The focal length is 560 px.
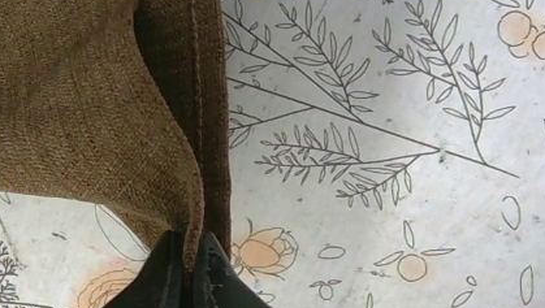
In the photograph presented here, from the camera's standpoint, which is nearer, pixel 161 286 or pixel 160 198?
pixel 161 286

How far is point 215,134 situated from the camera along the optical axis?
17.0 centimetres

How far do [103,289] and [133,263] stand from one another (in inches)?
0.61

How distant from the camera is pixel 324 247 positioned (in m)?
0.18

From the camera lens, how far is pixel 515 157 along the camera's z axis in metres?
0.18

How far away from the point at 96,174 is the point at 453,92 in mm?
108

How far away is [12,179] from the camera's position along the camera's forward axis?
170 millimetres

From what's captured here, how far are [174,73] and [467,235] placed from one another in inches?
4.06

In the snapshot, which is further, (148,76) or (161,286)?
(148,76)

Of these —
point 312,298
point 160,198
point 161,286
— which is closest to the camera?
point 161,286

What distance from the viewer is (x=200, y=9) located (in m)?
0.17

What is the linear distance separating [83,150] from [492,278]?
13.3cm

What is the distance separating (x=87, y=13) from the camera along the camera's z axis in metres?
0.17

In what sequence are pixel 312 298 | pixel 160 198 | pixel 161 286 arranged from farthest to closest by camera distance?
1. pixel 312 298
2. pixel 160 198
3. pixel 161 286

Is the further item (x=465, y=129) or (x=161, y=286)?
(x=465, y=129)

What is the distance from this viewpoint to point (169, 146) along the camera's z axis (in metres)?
0.16

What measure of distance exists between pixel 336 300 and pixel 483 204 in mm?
55

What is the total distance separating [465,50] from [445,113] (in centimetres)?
1.9

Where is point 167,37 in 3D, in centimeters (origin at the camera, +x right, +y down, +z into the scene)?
(-3.2, -3.5, 16.7)

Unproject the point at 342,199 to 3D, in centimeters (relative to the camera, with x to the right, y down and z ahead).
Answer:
(2.1, 1.4, 18.1)

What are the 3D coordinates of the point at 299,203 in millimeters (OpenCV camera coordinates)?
(8, 16, 182)

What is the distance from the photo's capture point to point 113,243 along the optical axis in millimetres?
188

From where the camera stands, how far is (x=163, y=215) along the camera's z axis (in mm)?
162
